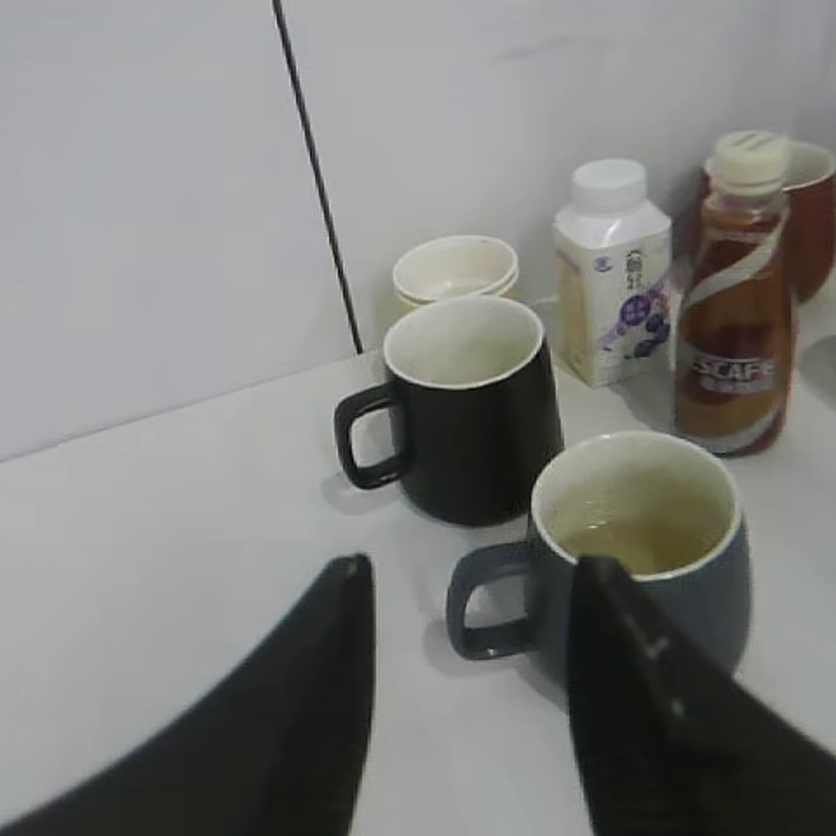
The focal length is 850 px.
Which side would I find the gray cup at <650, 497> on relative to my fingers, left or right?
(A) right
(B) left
(A)

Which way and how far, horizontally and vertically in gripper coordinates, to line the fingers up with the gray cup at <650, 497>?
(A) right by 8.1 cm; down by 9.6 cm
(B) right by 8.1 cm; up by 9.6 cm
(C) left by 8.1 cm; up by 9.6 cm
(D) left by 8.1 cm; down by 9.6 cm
(A)

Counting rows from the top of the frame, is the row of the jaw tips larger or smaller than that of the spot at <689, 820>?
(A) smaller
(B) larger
(A)

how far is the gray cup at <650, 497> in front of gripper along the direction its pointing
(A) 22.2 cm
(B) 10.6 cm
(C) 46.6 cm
(A)

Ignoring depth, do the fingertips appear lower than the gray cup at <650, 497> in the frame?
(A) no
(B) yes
(B)

